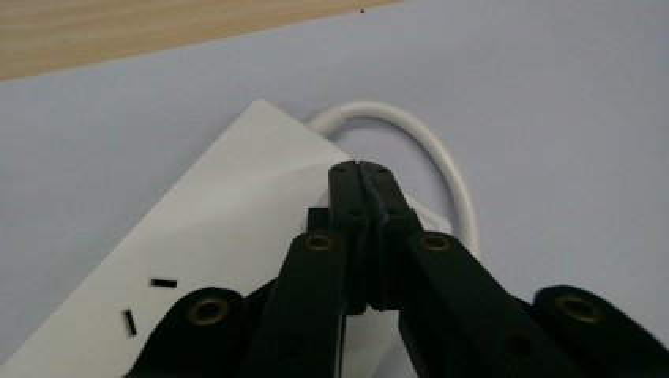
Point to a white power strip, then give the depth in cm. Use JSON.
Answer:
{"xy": [213, 237], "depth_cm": 10.9}

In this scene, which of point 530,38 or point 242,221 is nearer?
point 242,221

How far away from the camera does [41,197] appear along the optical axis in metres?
0.131

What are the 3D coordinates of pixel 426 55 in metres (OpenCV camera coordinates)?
(0.046, -0.067, 0.170)

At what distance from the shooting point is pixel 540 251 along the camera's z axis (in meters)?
0.139

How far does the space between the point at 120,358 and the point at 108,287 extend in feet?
0.067

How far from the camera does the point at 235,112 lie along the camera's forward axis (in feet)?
0.495

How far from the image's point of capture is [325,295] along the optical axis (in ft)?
0.197

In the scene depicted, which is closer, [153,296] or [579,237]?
[153,296]

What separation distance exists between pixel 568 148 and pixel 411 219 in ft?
0.394

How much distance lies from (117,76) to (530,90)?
19.5cm

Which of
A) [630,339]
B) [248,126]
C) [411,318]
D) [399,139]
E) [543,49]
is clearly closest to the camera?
[630,339]

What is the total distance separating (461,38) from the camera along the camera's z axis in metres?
0.176

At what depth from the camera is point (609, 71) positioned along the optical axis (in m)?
0.177

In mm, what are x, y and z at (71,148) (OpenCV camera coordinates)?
(-108, -17, 139)

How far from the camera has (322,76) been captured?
0.530 ft

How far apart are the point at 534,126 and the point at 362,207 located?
0.118 metres

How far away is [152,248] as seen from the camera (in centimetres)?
10.6
